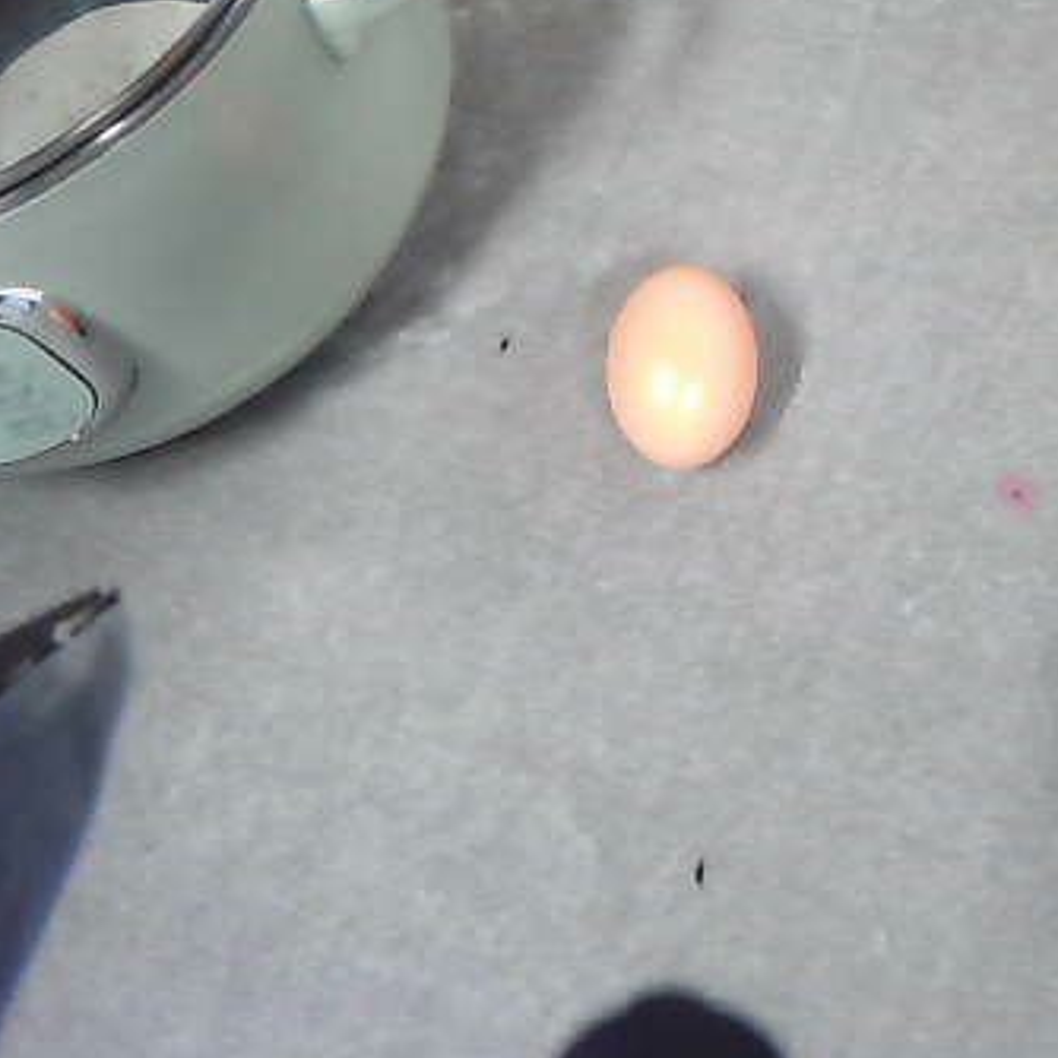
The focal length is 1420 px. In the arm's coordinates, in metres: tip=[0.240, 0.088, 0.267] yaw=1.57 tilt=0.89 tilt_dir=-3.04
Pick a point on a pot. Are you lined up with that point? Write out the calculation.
Pot: at (33, 58)
Where the gripper would land if it went straight down: (770, 965)
Gap right in the image ≈ -0.236 m
Gap up in the image ≈ 0.278 m
Image right, in the arm's axes = (cos(yaw), sin(yaw)) = (cos(1.57), sin(1.57)) = (0.001, 1.000)
Image up, in the arm's axes = (-sin(yaw), cos(yaw)) = (-1.000, 0.001)
Move = gap right × image right + gap up × image up = -0.236 × (0.001, 1.000) + 0.278 × (-1.000, 0.001) = (-0.278, -0.236) m
New position = tip + move = (0.240, 0.088) + (-0.278, -0.236) = (-0.038, -0.148) m
Distance to move = √((-0.278)² + (-0.236)²) = 0.365 m
Lined up (within 0.02 m)? 0.365 ≥ 0.02, so no
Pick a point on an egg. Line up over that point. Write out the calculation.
Egg: at (679, 350)
Where the gripper would land if it went straight down: (770, 965)
Gap right in the image ≈ -0.018 m
Gap up in the image ≈ 0.149 m
Image right, in the arm's axes = (cos(yaw), sin(yaw)) = (cos(1.57), sin(1.57)) = (0.001, 1.000)
Image up, in the arm's axes = (-sin(yaw), cos(yaw)) = (-1.000, 0.001)
Move = gap right × image right + gap up × image up = -0.018 × (0.001, 1.000) + 0.149 × (-1.000, 0.001) = (-0.149, -0.018) m
New position = tip + move = (0.240, 0.088) + (-0.149, -0.018) = (0.091, 0.070) m
Distance to move = √((-0.149)² + (-0.018)²) = 0.150 m
Lined up to begin with (within 0.02 m)? 0.150 ≥ 0.02, so no
